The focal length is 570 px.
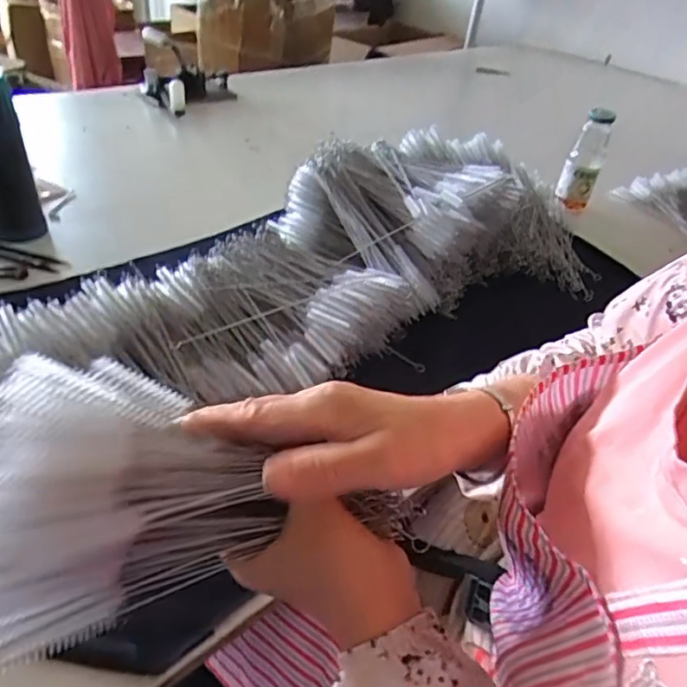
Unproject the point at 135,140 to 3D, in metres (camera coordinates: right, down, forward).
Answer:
(-0.423, -0.412, 1.149)

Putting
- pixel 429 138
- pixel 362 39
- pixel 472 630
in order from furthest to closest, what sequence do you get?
pixel 362 39 → pixel 429 138 → pixel 472 630

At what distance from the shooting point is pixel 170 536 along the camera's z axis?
267 mm

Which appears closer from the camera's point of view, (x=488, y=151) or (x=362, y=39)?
(x=488, y=151)

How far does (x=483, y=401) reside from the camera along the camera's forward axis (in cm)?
31.0

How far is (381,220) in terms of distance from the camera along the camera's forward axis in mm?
692

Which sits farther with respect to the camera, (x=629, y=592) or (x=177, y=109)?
(x=177, y=109)

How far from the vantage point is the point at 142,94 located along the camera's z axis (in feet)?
4.10

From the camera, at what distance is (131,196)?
125.4 cm

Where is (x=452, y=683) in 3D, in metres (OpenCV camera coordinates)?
(0.050, 0.154, 0.256)

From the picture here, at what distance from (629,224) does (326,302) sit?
0.69 m

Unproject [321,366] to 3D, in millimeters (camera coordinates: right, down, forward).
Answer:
(-21, 21, 530)

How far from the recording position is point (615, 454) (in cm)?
27.2

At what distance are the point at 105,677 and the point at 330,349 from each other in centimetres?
30.8

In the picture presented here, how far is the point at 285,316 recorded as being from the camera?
1.858 feet

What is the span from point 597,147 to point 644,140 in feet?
3.47

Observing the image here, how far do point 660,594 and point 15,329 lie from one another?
50.5 cm

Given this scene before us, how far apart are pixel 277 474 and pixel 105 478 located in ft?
0.27

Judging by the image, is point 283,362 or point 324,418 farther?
point 283,362

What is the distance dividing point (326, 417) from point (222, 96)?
122.1 centimetres

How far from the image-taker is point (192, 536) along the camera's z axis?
0.27 meters

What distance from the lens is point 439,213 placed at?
661 millimetres

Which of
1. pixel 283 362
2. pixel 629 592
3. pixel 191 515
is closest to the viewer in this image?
pixel 629 592
